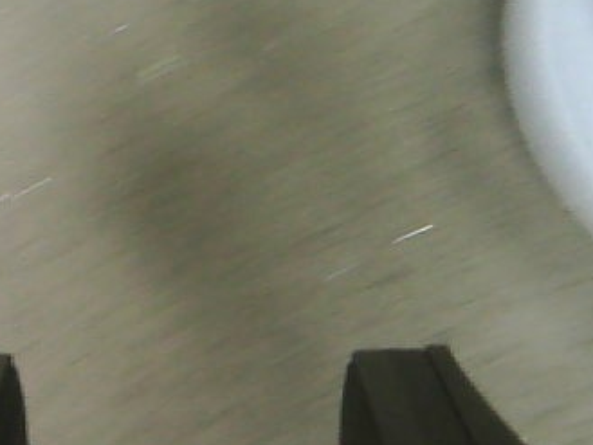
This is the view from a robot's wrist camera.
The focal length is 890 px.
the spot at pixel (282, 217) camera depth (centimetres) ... 37
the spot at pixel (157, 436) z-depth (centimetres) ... 36
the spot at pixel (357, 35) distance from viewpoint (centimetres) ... 38
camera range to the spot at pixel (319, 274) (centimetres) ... 36
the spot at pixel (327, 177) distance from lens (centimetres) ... 36
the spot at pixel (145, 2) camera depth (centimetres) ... 41
